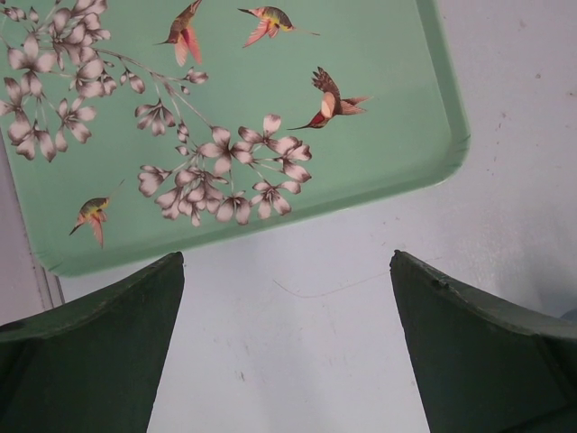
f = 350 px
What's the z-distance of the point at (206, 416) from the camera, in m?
Approximately 0.367m.
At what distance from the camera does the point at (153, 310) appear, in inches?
I'd say 4.7in.
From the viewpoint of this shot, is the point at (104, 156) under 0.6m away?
Yes.
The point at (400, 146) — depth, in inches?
It's roughly 13.3in from the lens.
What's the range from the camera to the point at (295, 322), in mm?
355mm from the camera.
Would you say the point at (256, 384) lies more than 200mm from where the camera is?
Yes.
